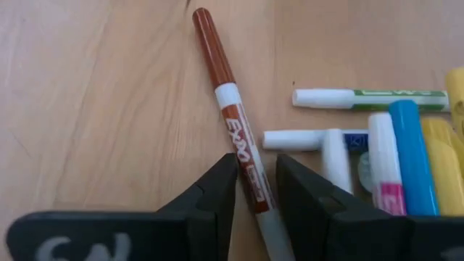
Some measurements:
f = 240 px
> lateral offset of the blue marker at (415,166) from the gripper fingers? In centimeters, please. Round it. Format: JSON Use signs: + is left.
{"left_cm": -6}
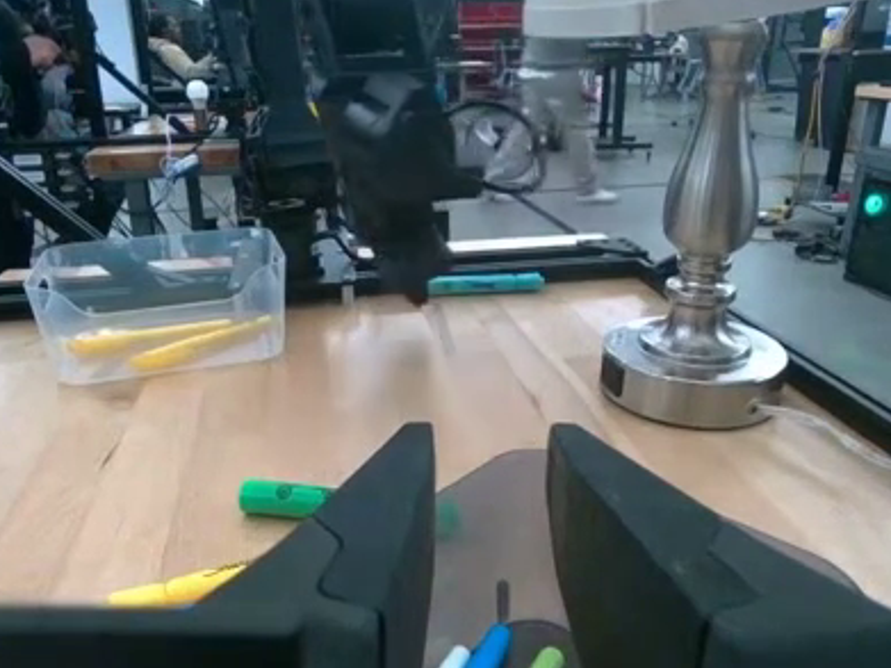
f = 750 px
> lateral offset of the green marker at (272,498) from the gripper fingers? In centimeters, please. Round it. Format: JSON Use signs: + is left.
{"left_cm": 9}
